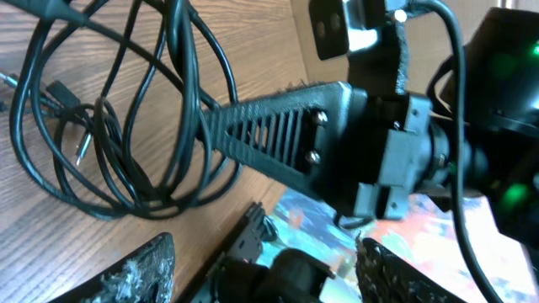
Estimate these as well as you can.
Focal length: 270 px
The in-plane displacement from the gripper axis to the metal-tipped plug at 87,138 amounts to 0.178 meters left and 0.032 meters down.
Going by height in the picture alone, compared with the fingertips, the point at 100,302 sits lower.
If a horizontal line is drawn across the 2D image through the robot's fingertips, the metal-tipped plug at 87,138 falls above it.
